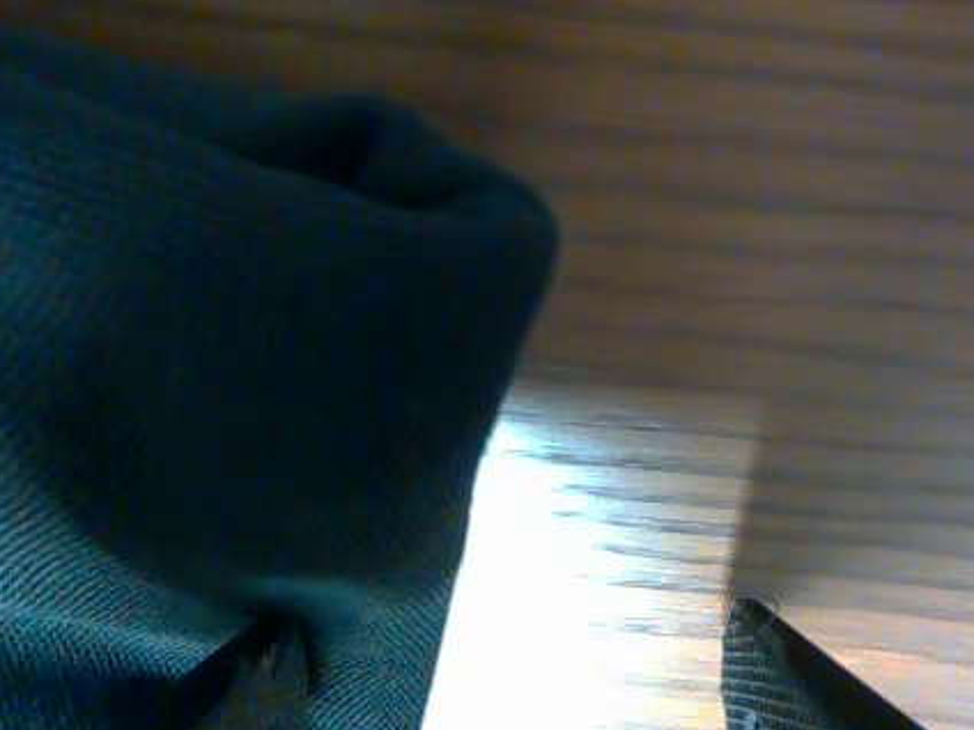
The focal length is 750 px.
1. The dark cloth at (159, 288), relative to the gripper: left side or right side?
left
2. What is the vertical displacement of the dark cloth from the gripper axis in the gripper's own frame (cm)? Number only. Count up as positive.
+5.1
